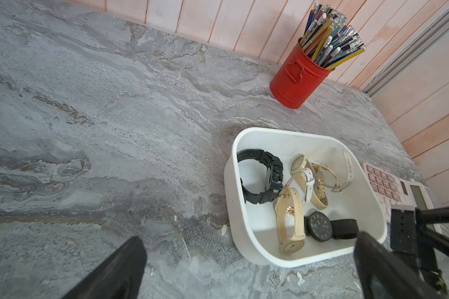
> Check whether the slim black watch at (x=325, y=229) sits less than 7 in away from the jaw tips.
no
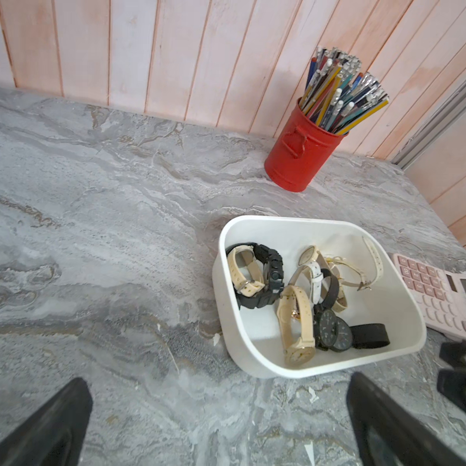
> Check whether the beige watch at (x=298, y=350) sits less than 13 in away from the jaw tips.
yes
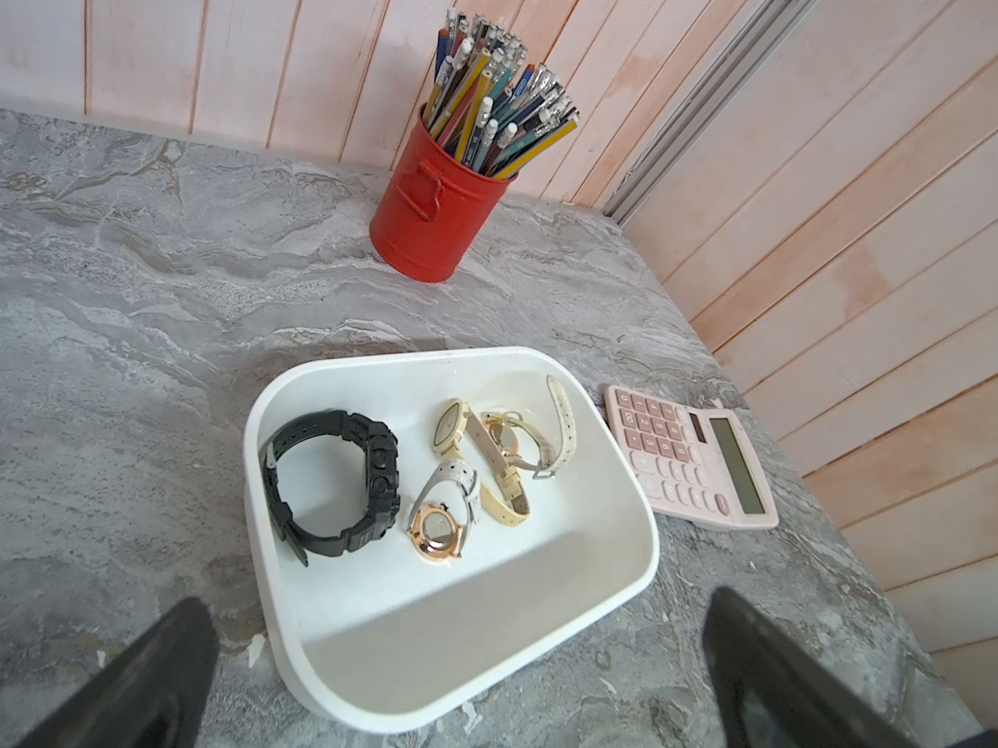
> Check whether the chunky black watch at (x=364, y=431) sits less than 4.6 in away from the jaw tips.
no
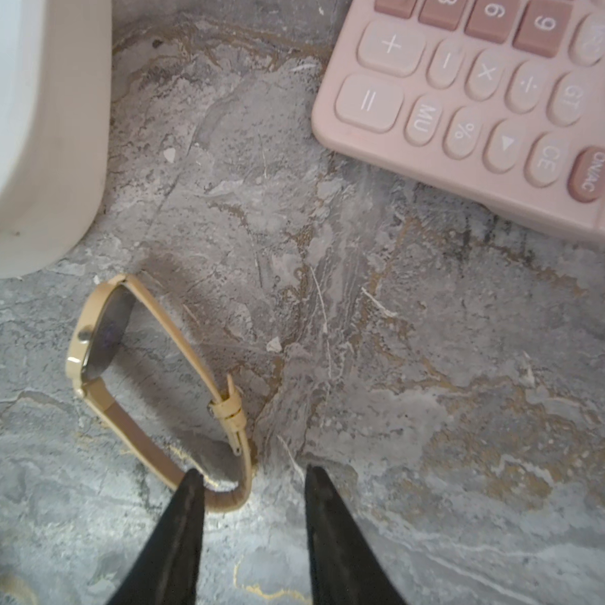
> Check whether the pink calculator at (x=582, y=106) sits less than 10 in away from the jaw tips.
yes
